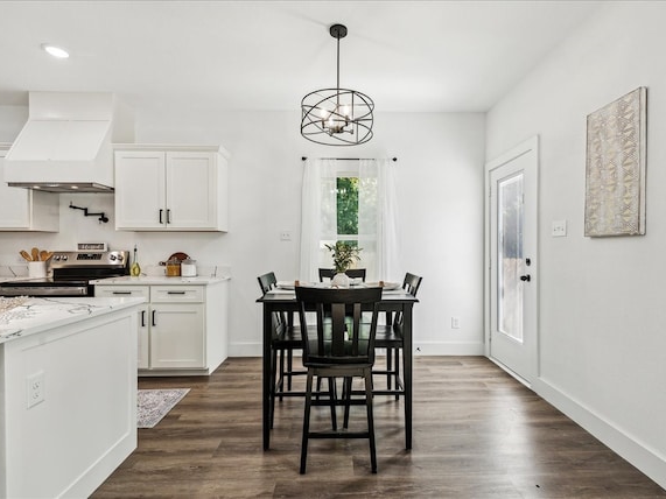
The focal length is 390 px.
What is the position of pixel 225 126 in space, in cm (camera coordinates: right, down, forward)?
(-120, -138, 447)

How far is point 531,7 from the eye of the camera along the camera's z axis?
249 centimetres

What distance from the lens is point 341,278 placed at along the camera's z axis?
2.67 metres

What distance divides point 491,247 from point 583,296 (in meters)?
1.67

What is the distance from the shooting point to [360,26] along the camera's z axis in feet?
9.02

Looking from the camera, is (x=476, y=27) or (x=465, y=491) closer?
(x=465, y=491)

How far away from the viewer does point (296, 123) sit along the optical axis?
176 inches

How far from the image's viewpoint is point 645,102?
2050 mm

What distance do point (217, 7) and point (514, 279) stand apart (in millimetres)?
3330

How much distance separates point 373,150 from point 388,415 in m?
2.84

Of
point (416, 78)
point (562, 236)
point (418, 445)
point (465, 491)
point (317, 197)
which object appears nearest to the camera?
point (465, 491)

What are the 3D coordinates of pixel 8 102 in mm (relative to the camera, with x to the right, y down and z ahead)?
(-3394, -1549, 4280)

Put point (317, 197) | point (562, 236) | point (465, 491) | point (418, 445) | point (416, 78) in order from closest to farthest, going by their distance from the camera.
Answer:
point (465, 491)
point (418, 445)
point (562, 236)
point (416, 78)
point (317, 197)

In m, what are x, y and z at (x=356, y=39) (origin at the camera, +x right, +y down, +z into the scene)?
(0.18, -1.56, 2.92)

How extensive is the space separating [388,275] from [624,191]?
2.46 m

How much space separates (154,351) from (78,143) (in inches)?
84.1

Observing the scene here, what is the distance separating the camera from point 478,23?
270cm

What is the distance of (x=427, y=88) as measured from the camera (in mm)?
3766

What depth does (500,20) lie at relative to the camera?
2.65 meters

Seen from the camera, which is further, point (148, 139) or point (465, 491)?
point (148, 139)

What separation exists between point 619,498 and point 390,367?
1.66m

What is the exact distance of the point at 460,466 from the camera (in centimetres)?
216

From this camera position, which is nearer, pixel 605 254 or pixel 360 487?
pixel 360 487
